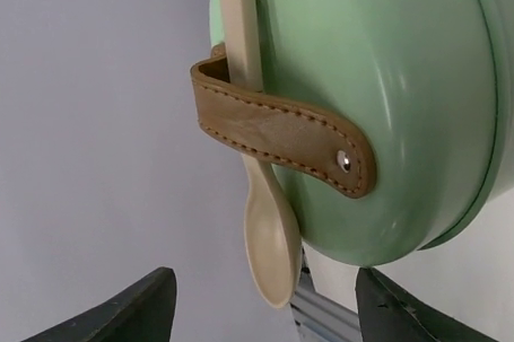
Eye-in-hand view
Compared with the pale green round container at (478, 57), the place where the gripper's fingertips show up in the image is lower.
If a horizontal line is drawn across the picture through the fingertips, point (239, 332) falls below it.
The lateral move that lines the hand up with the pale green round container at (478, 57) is 2 in to the right.
